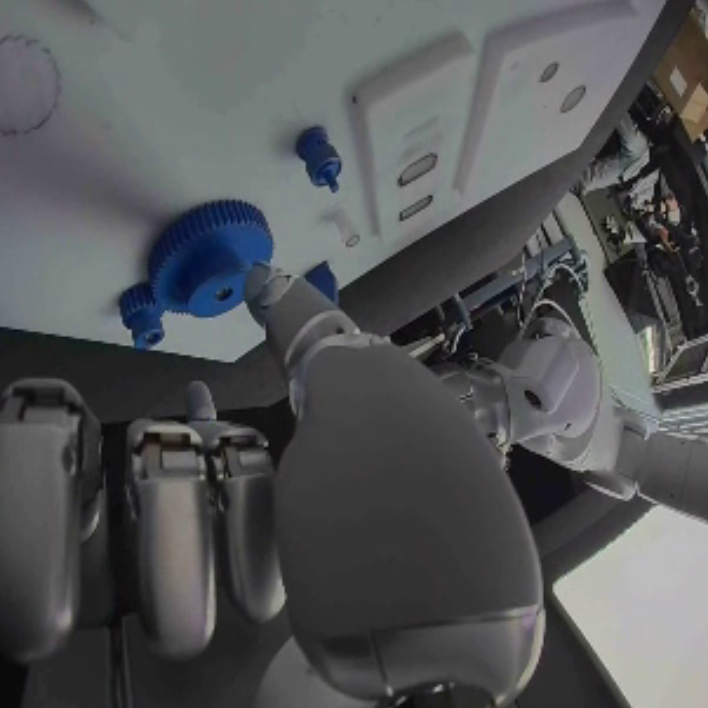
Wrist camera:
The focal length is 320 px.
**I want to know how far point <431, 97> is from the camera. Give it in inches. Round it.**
5 in.

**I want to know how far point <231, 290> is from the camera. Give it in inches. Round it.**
6 in.

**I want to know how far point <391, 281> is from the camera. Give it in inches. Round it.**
14 in.

